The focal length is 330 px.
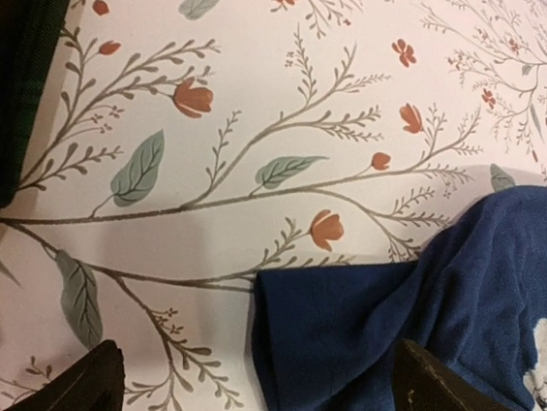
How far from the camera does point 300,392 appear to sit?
110mm

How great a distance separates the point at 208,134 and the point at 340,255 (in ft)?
0.234

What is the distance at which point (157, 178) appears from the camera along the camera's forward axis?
0.375 feet

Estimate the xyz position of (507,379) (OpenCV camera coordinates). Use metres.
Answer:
(0.145, 0.107, 0.149)

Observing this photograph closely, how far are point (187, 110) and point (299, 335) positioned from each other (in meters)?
0.095

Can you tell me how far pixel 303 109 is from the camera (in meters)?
0.135

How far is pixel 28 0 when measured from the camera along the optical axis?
0.262 ft

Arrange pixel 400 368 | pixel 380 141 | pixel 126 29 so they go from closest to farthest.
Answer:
pixel 400 368
pixel 126 29
pixel 380 141

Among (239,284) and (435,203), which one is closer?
(239,284)

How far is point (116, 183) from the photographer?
0.110 m

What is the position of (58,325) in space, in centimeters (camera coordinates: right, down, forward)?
(-7.8, 4.5, 9.8)

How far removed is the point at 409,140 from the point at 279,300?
9.8 centimetres

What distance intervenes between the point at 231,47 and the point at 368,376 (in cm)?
14.4

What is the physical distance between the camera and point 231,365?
0.115m

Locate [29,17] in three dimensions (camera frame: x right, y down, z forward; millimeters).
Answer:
(-87, -67, 82)

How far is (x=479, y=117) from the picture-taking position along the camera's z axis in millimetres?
172

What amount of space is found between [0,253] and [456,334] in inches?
6.97

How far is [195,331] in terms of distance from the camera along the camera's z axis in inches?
4.45

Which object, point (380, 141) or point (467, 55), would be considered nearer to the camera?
point (380, 141)

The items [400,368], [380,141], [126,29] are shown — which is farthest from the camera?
[380,141]

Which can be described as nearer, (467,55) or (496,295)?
(496,295)

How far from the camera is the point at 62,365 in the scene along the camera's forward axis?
0.096 metres

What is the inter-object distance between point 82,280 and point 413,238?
14.1 cm
